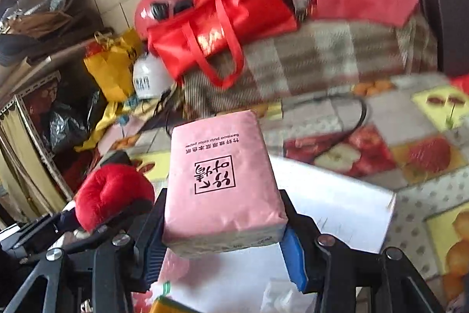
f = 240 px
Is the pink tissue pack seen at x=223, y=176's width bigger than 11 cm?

No

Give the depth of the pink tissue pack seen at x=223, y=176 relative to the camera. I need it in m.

The range from the camera to the pink tissue pack seen at x=223, y=176 is 0.093 m.

